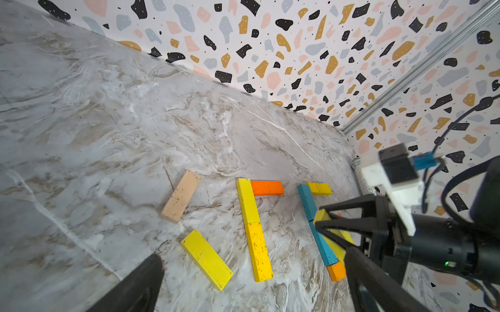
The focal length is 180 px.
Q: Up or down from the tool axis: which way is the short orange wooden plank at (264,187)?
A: Down.
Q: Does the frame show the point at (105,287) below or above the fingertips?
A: Below.
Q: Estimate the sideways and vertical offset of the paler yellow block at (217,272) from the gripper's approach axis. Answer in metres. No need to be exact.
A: 0.04 metres left / 0.17 metres down.
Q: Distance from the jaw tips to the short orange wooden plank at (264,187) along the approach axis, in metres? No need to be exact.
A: 0.26 metres.
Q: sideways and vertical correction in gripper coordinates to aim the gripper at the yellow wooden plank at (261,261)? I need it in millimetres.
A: 25 millimetres right / 191 millimetres down.
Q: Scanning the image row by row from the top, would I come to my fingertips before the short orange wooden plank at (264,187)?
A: No.
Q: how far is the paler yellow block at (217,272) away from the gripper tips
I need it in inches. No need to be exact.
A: 8 inches.
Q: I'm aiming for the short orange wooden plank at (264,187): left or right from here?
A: Right.
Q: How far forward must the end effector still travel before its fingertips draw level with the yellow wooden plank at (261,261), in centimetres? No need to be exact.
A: 13 centimetres.
